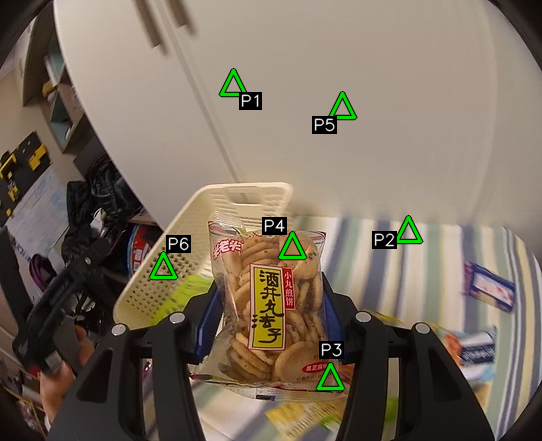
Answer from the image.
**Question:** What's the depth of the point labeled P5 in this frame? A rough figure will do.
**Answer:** 230 millimeters

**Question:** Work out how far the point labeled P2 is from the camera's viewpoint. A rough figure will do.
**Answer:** 309 millimeters

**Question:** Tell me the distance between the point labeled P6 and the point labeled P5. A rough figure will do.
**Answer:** 364 millimeters

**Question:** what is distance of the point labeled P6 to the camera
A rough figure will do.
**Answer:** 313 millimeters

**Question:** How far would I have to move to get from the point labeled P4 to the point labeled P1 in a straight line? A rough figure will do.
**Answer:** 269 millimeters

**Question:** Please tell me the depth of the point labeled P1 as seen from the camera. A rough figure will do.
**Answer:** 252 millimeters

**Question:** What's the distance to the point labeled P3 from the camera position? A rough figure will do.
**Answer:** 79 millimeters

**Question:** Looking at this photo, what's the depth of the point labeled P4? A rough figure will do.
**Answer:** 111 millimeters

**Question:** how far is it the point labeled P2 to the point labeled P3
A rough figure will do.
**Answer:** 319 millimeters

